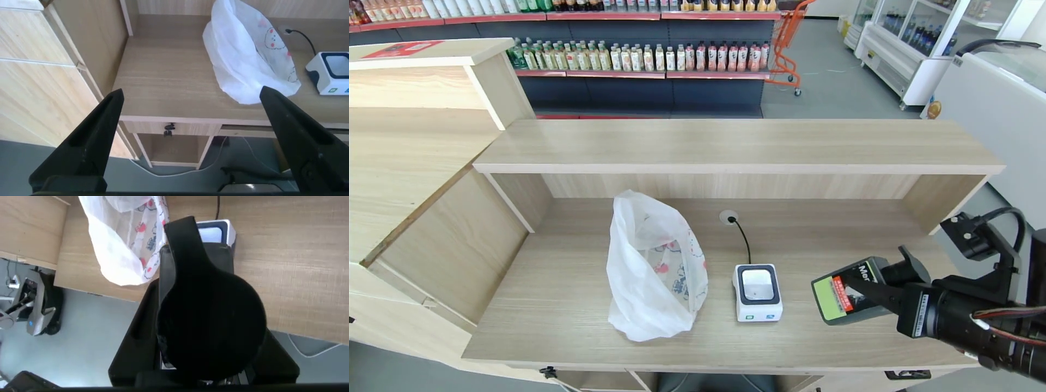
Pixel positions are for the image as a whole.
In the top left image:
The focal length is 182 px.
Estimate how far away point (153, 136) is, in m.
1.048
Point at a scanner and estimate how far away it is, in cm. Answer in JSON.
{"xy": [330, 71], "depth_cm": 47.7}
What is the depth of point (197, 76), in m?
0.538
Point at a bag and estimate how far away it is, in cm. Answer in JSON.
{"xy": [246, 51], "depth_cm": 46.0}
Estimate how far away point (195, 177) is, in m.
1.049
